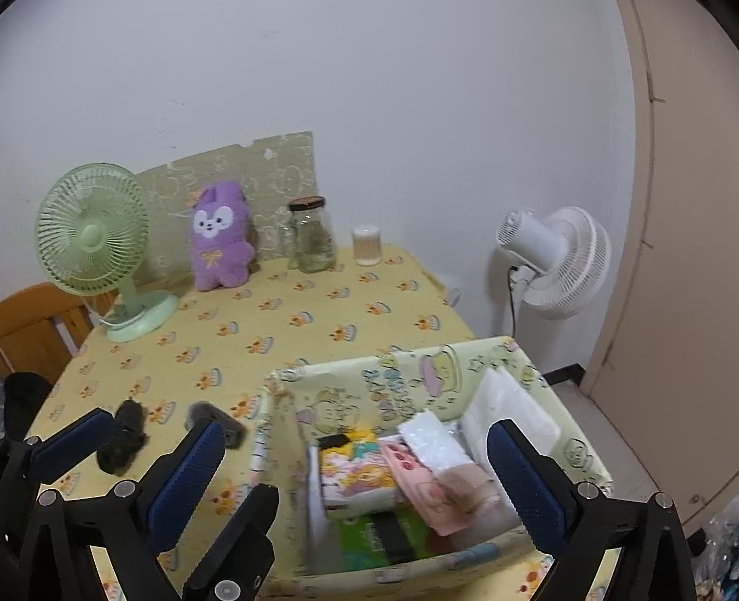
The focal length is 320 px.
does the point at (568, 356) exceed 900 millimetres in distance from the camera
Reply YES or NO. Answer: YES
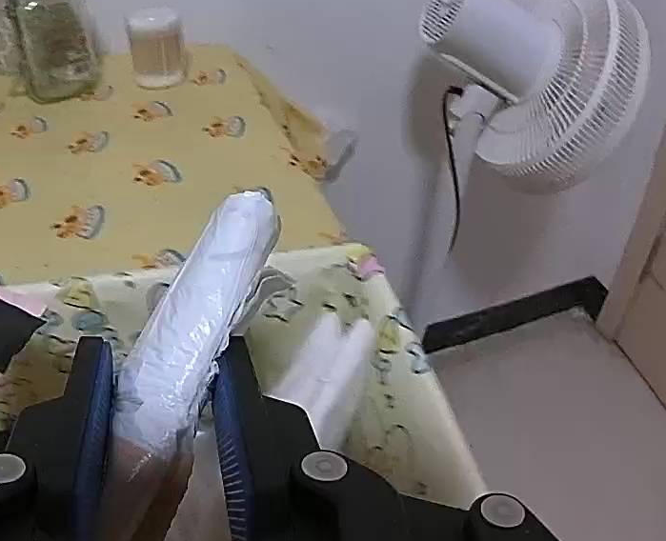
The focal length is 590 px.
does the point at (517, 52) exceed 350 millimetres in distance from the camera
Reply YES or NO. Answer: YES
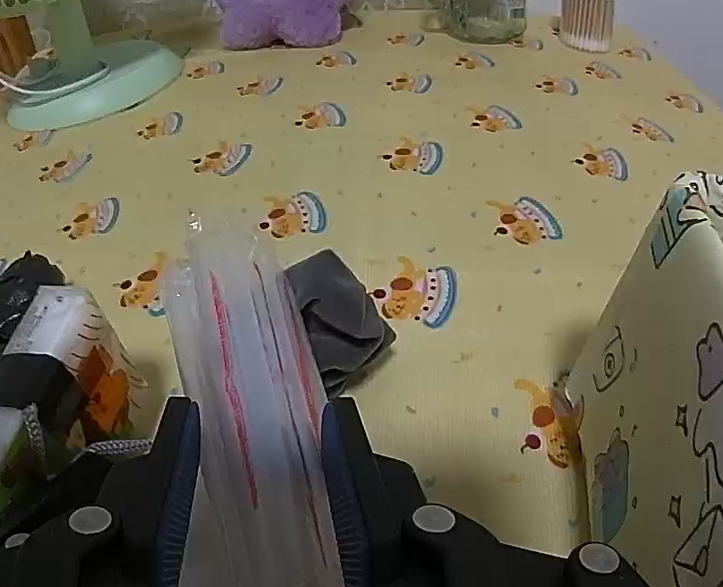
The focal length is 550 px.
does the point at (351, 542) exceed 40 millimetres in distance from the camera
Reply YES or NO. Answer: YES
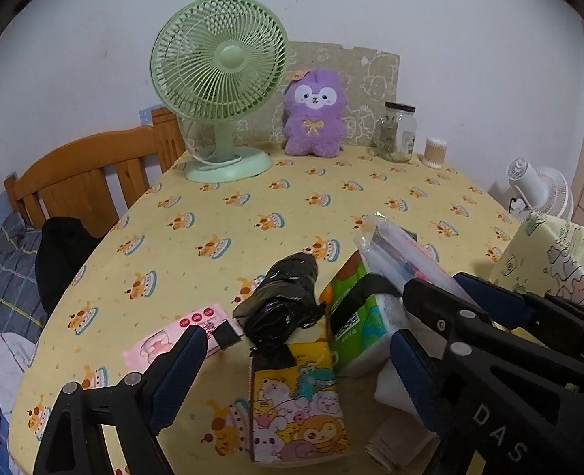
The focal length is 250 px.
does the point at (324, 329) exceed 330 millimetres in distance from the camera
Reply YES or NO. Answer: NO
